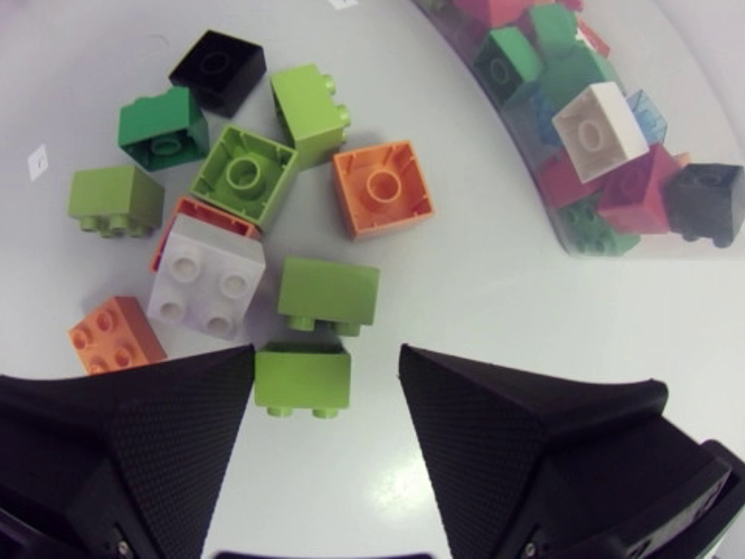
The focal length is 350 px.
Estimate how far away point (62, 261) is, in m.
0.140
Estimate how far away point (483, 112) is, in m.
0.159
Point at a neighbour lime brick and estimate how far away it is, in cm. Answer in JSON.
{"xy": [326, 295], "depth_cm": 11.4}
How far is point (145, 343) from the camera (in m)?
0.126
